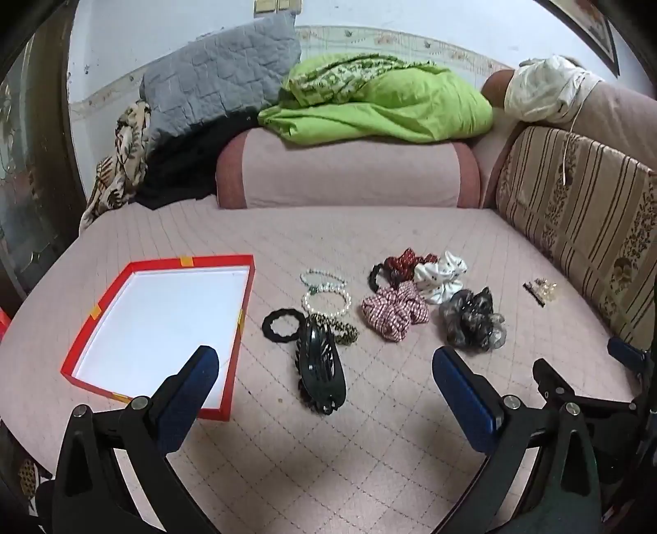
**At what distance from the camera does the spot at pixel [173, 156] appear?
(A) 30.6 centimeters
(B) 62.9 centimeters**
B

**At what distance from the camera does the spot at pixel [513, 312] appear?
(A) 7.7 centimeters
(B) 15.8 centimeters
(C) 32.4 centimeters**
C

**At what distance from the camera does the spot at pixel [429, 411] appear?
(A) 52.2 centimeters
(B) 14.3 centimeters
(C) 22.0 centimeters
(D) 33.9 centimeters**
C

**At what distance from the camera does the spot at pixel [466, 93] appear?
(A) 53.8 centimeters
(B) 26.6 centimeters
(C) 108.7 centimeters
(D) 219.8 centimeters**
A

**At what distance from the camera does the spot at pixel [329, 389] appear?
(A) 21.2 centimeters
(B) 12.3 centimeters**
A

